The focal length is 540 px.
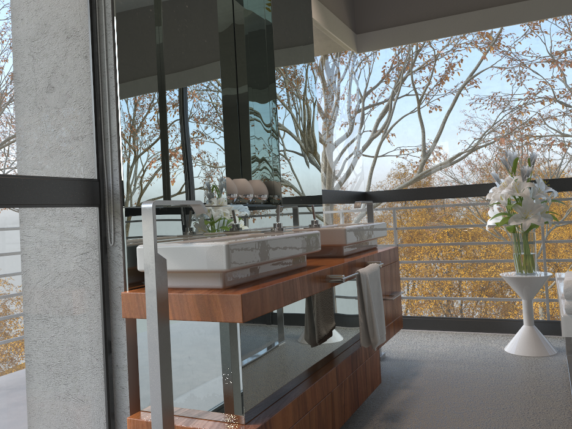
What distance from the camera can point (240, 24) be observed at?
2.94 m

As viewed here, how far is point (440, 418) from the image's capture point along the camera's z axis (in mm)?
2401

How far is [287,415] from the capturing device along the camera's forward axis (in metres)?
1.79

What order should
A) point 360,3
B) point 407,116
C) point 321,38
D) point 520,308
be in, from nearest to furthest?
point 360,3
point 407,116
point 321,38
point 520,308

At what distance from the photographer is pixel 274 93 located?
113 inches

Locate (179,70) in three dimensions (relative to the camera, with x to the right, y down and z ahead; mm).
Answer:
(-413, -560, 2092)

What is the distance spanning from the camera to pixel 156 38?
2005 millimetres

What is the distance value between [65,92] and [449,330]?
179 inches

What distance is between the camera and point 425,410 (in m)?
2.51

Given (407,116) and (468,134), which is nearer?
(468,134)

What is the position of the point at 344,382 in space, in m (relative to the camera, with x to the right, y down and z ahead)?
(0.25, 0.70, 2.29)

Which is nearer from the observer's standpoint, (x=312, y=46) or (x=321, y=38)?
(x=312, y=46)

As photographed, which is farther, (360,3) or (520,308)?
(520,308)

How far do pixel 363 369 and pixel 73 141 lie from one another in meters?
4.34

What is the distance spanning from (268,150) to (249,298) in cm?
141

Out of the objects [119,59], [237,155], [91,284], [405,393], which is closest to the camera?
[119,59]

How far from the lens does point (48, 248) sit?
215 inches

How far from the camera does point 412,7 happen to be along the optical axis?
13.5 ft

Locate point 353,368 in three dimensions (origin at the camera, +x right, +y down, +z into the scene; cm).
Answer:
(30, 68, 240)

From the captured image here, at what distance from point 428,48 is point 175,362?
5677 millimetres

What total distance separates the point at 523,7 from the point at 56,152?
4569 millimetres

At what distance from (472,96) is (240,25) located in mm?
3852

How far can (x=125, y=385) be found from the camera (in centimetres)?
182
